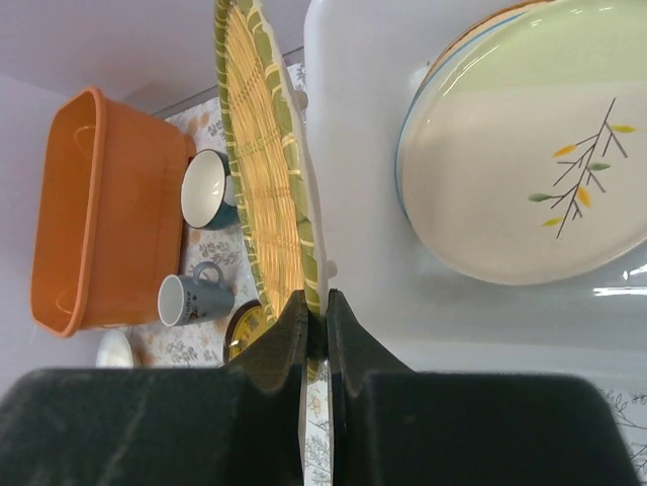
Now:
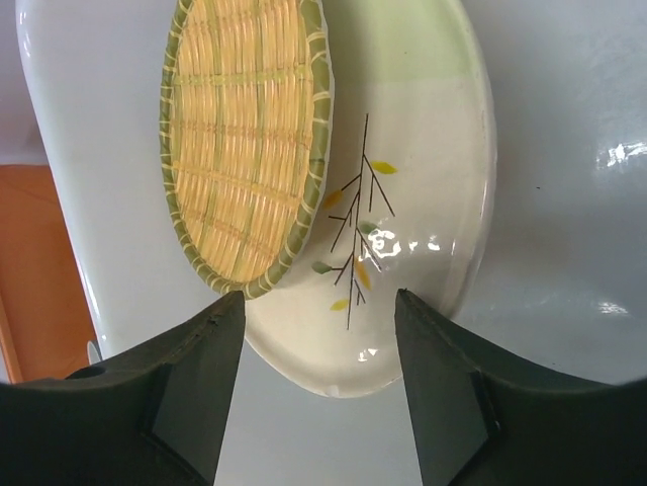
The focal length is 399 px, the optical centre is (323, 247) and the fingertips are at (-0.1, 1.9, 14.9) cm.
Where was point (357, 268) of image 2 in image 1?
[579, 194]
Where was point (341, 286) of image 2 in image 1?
[558, 208]
